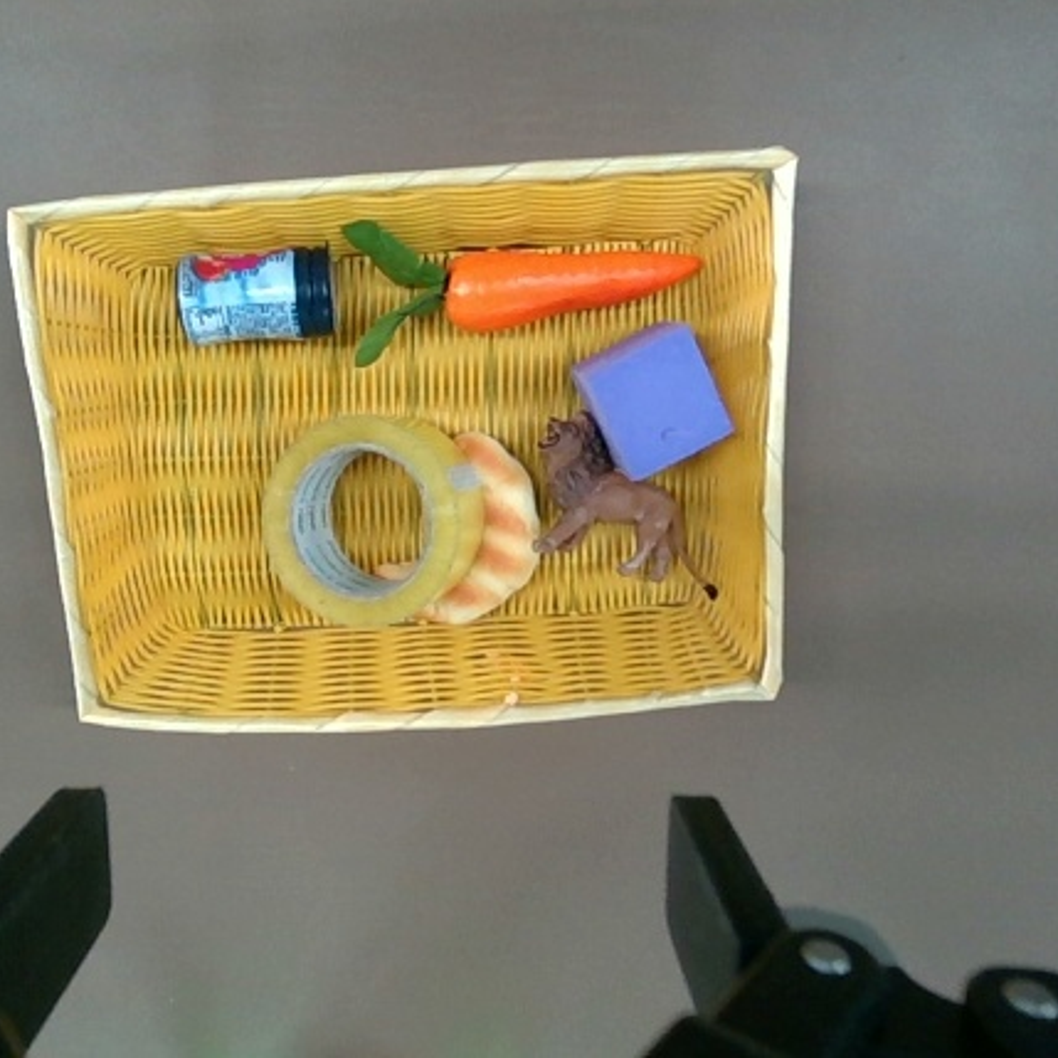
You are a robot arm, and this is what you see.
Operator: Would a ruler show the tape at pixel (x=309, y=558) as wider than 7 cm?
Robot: yes
